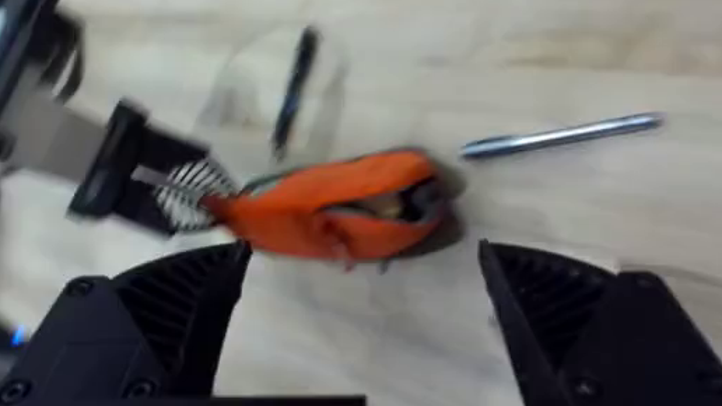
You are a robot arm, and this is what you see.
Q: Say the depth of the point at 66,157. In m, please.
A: 0.367m, roughly.
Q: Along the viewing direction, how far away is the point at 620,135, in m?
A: I'd estimate 0.369m.
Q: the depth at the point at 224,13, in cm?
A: Approximately 61.2cm.
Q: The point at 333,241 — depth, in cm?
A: It's roughly 41.5cm from the lens.
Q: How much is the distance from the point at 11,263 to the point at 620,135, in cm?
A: It comes to 85.1cm.
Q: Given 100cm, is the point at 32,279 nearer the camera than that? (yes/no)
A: yes
